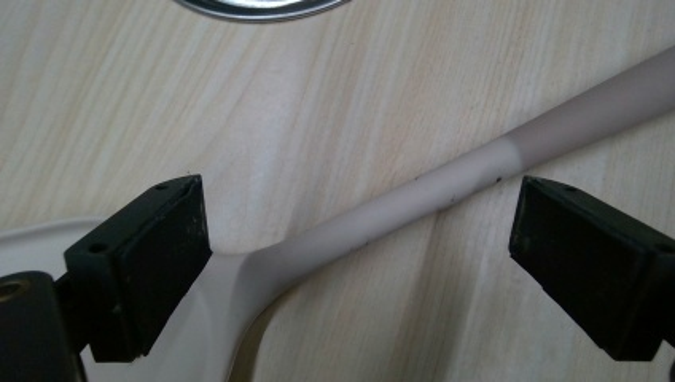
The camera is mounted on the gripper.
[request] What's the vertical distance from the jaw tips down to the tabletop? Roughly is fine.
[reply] Approx. 2 cm
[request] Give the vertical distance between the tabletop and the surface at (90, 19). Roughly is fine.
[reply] Approx. 0 cm
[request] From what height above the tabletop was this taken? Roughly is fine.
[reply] Approx. 13 cm
